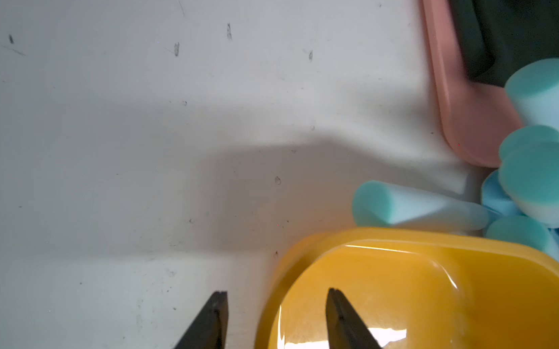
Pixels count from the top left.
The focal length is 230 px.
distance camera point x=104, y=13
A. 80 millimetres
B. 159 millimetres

B

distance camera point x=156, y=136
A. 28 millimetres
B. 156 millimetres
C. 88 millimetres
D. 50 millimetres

B

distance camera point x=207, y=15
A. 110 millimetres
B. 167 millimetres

B

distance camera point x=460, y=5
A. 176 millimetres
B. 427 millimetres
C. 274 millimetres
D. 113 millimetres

A

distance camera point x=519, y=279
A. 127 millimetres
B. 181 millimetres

A

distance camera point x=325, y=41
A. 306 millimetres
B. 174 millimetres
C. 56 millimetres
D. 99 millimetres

B

